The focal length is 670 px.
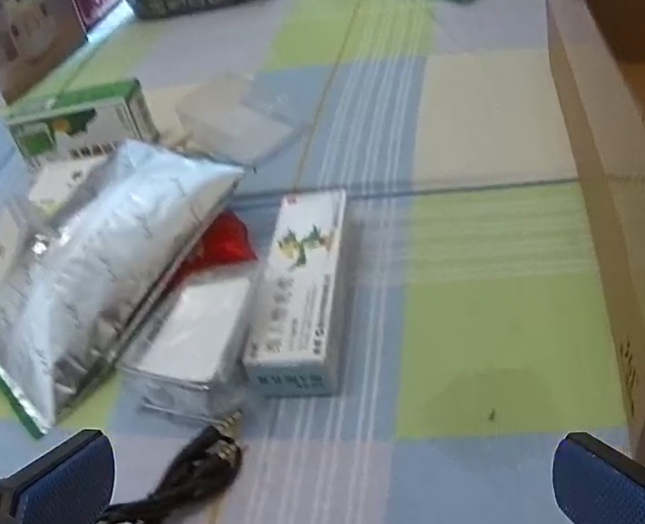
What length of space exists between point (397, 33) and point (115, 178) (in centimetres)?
30.8

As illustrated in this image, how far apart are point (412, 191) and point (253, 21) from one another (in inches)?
13.23

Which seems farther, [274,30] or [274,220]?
[274,30]

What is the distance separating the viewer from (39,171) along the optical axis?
52.3cm

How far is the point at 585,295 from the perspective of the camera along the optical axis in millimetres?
328

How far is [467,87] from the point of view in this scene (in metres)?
0.487

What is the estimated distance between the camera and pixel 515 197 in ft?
1.285

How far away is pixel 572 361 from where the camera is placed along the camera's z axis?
30.1cm

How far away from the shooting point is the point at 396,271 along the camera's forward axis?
14.51 inches

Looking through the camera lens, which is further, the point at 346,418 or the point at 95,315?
the point at 95,315

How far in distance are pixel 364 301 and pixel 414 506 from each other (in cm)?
12.3

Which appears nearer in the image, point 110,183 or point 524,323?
point 524,323

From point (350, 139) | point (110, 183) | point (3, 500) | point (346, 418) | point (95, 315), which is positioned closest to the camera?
point (3, 500)

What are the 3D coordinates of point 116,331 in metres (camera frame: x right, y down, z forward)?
(-0.110, 0.037, 0.350)

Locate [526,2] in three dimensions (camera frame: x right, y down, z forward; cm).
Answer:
(18.6, -23.8, 57.2)

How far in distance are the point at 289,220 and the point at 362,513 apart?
17.3cm

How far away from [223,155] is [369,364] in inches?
8.50

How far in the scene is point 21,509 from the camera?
0.290 feet

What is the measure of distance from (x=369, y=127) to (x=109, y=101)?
7.53 inches

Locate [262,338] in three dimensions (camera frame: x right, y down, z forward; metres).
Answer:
(-0.028, 0.036, 0.317)

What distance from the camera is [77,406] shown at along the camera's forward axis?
34.2 centimetres

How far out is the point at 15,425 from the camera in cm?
34.1

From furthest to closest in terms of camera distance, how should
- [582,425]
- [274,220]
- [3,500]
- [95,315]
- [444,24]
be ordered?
[444,24], [274,220], [95,315], [582,425], [3,500]
